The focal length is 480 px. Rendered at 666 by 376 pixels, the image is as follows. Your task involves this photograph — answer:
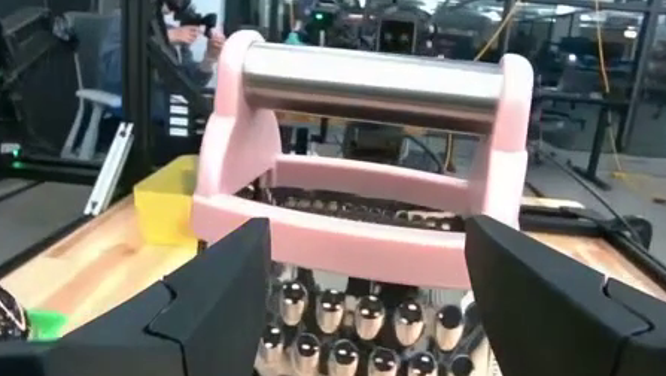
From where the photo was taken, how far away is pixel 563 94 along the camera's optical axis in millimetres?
4368

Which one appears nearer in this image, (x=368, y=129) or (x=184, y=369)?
(x=184, y=369)

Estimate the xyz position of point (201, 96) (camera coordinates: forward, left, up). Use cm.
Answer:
(70.9, 19.3, 13.6)

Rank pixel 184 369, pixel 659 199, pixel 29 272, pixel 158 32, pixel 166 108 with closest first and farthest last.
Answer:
pixel 184 369 < pixel 29 272 < pixel 158 32 < pixel 166 108 < pixel 659 199

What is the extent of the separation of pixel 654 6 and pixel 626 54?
45.0 centimetres

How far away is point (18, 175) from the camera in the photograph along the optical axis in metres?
0.784

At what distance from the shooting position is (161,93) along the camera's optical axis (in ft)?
2.431

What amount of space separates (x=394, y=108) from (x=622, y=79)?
4964mm

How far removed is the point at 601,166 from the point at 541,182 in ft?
2.543

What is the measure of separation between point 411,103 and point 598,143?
502.2 cm

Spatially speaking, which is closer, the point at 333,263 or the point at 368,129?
the point at 333,263

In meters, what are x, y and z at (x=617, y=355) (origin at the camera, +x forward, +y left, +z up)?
(0.060, -0.035, -0.021)

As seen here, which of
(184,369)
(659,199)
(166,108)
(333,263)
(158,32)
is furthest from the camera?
(659,199)

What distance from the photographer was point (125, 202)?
0.717 m

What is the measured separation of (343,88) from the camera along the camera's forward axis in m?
0.168

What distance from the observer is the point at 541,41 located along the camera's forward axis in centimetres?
427.2

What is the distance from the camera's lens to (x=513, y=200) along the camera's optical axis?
15.0cm

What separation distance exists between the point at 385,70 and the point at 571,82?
4.799 metres

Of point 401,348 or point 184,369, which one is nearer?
point 184,369

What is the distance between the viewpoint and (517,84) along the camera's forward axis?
15.4 cm

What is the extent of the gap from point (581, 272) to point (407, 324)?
83 mm

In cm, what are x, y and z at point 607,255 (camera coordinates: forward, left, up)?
(67.2, -38.0, -9.3)

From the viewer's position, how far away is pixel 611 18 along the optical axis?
416.1cm
